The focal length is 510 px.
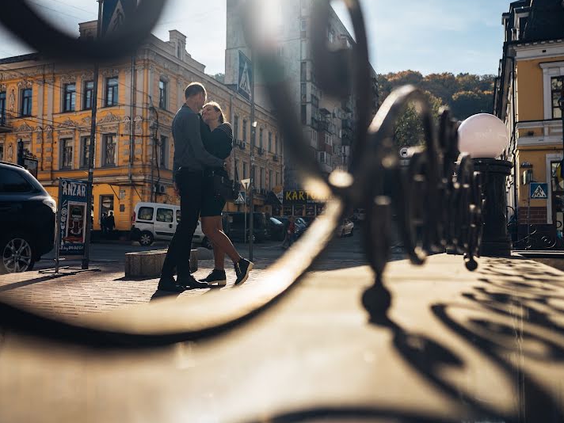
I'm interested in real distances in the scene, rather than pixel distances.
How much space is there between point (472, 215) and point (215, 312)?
174 centimetres

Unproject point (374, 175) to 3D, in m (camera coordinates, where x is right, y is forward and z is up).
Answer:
(0.29, 1.62, 0.11)

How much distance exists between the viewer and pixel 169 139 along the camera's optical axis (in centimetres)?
2585

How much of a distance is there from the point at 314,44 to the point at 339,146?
0.33 meters

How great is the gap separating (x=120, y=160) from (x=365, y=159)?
83.0 feet

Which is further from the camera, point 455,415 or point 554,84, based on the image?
point 554,84

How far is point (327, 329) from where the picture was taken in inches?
92.4

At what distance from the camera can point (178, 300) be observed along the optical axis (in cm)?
299

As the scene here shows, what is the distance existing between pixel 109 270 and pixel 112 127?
20.0 metres

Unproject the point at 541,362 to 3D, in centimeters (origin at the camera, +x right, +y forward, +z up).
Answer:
(91, 187, -53)

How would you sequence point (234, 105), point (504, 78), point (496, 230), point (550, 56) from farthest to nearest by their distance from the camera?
1. point (504, 78)
2. point (550, 56)
3. point (496, 230)
4. point (234, 105)

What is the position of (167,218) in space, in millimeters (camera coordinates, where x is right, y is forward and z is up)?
(-4826, 21409, -282)

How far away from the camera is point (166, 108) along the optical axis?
24.5 meters

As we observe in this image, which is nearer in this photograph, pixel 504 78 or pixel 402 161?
pixel 402 161

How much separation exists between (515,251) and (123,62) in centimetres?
840

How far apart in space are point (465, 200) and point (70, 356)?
7.54ft

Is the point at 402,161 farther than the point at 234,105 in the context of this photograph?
No

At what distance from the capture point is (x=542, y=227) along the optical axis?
12879mm

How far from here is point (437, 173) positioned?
2.31 m

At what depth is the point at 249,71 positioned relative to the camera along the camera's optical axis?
1226mm

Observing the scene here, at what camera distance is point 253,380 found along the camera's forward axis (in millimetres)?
1573

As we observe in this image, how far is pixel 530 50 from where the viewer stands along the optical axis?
2195 cm

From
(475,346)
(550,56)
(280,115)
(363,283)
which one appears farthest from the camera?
(550,56)
